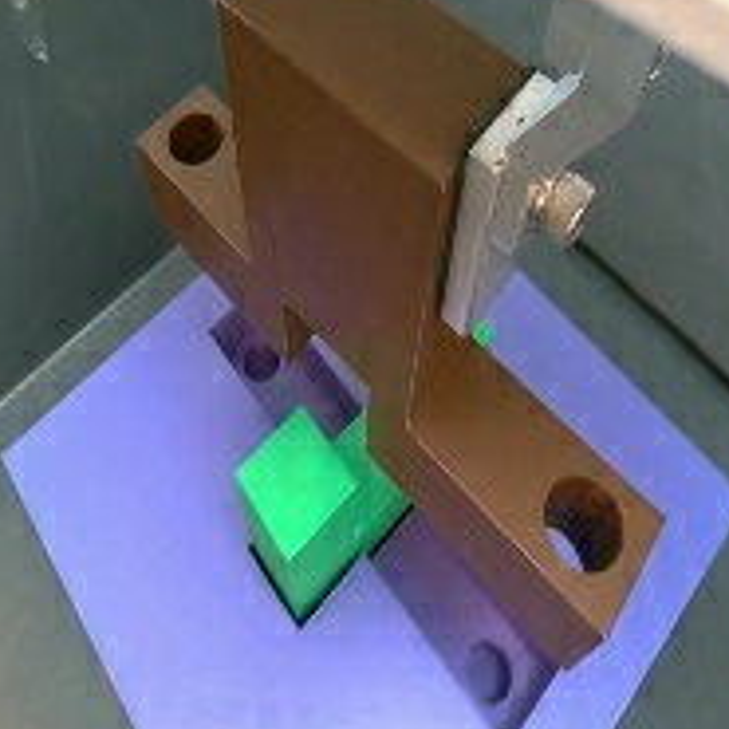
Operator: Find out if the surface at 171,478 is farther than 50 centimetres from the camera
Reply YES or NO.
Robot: NO
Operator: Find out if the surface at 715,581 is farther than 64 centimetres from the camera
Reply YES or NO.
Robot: NO
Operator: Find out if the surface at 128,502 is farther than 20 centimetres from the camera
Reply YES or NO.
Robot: YES
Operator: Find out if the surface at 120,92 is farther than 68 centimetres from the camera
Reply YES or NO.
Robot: NO
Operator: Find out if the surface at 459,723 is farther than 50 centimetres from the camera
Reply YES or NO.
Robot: NO
